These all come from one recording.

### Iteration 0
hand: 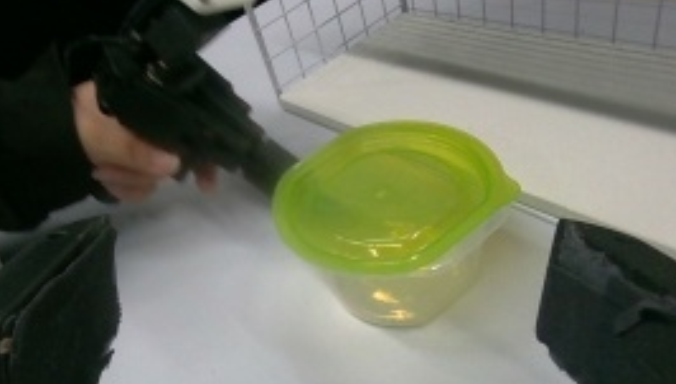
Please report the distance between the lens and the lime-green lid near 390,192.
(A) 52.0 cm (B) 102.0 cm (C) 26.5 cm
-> (C) 26.5 cm
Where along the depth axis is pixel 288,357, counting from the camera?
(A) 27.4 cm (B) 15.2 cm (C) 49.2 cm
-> (A) 27.4 cm

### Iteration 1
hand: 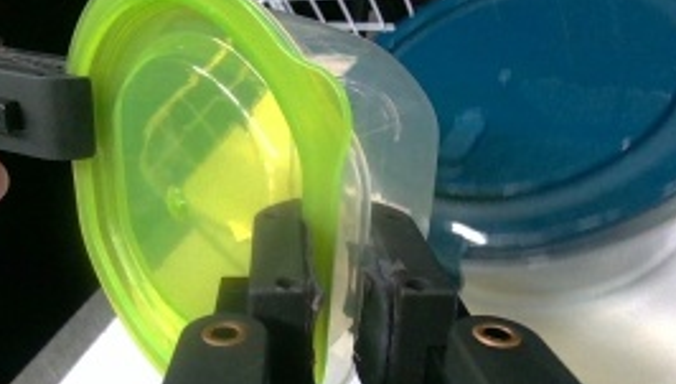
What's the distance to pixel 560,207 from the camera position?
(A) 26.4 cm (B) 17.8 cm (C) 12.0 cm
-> (B) 17.8 cm
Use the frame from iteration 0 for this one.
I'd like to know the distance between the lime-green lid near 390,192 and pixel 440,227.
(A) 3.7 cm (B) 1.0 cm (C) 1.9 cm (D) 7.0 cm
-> (A) 3.7 cm
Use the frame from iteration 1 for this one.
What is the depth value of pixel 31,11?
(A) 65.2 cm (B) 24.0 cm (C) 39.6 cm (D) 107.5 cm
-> (D) 107.5 cm
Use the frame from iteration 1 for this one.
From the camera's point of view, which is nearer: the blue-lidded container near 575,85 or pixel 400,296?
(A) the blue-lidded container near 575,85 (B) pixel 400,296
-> (B) pixel 400,296
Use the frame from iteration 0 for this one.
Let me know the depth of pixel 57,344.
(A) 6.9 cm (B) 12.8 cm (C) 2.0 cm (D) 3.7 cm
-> (A) 6.9 cm
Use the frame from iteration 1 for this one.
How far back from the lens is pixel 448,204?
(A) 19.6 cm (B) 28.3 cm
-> (A) 19.6 cm
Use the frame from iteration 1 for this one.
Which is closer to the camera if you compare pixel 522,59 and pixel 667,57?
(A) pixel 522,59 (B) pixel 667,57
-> (B) pixel 667,57
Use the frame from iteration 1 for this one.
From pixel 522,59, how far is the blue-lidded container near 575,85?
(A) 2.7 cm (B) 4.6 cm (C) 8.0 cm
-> (A) 2.7 cm
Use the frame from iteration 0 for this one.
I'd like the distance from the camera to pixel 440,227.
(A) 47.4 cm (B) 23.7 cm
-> (B) 23.7 cm
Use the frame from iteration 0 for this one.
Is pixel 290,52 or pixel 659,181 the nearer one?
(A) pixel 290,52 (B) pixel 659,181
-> (B) pixel 659,181
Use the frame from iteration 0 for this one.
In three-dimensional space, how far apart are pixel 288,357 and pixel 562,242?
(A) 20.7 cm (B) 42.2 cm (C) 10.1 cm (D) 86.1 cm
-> (A) 20.7 cm
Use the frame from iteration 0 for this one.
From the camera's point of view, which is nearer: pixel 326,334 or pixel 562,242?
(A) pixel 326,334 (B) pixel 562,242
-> (B) pixel 562,242
